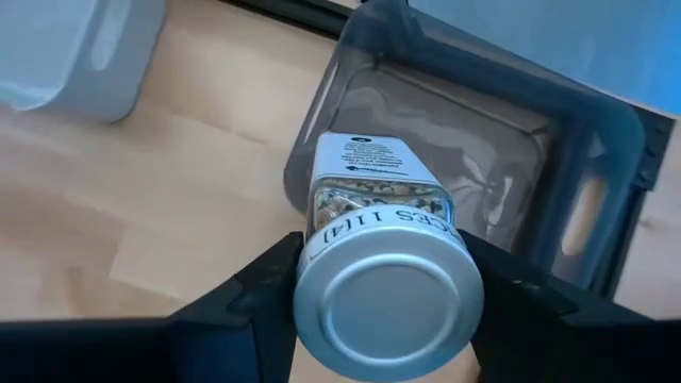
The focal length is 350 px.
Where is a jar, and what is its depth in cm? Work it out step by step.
Position in the image: (388, 297)
Opposite edges: (304, 248), (477, 272)
Span in pixels = sqrt((477 - 304)**2 + (272 - 248)**2) = 175 px
Actual span ~ 4.0 cm
Distance from the camera = focal length * actual span / span in pixels = 350 * 4.0 / 175 = 8.0 cm
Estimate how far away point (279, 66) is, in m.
0.289
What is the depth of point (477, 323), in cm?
8.3
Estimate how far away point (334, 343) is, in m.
0.080
